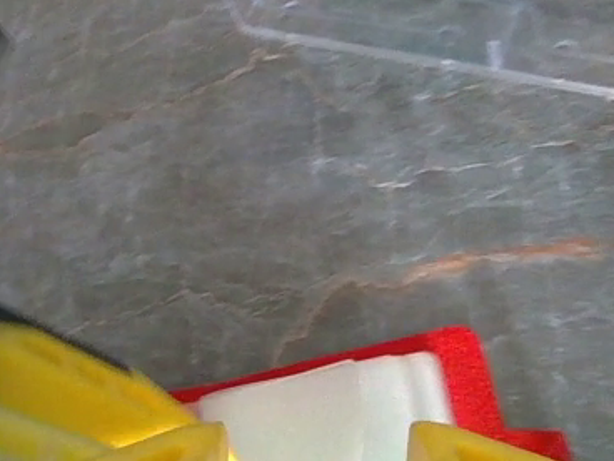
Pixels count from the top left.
the point at (516, 82) depth (centimetres)	19.9
direct distance the point at (444, 106)–the point at (561, 426) (centimetres)	10.0
viewer distance to the point at (561, 426) (centimetres)	16.6
camera depth of the point at (247, 179) (centimetres)	22.4
nearer to lens (the point at (382, 453) / the point at (444, 106))	point at (382, 453)
Distance (the point at (247, 179), the point at (516, 82)) (centimetres)	9.3
farther from viewpoint the point at (137, 19) vs the point at (551, 0)	point at (137, 19)
